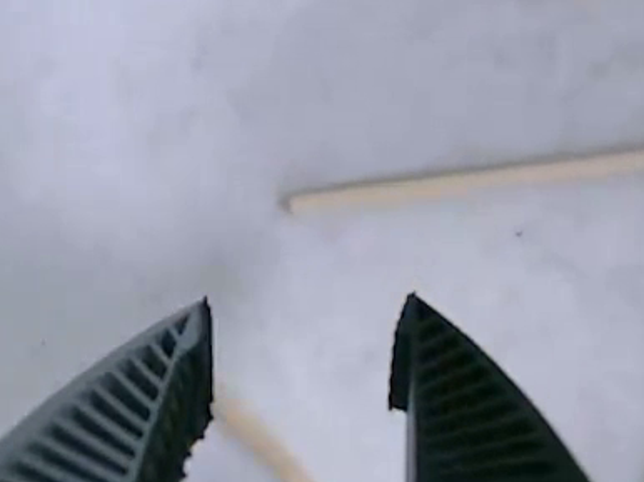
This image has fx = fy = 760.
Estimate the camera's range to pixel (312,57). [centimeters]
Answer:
Depth: 17.5cm.
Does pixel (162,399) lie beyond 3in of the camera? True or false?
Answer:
True
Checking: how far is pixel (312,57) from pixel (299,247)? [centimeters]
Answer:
Close to 4.4cm.
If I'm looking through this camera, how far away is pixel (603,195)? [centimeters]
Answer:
Looks like 17.1cm.
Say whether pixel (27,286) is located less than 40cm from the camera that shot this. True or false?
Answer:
True
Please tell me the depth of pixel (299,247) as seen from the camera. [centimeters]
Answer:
Its depth is about 17.4cm.
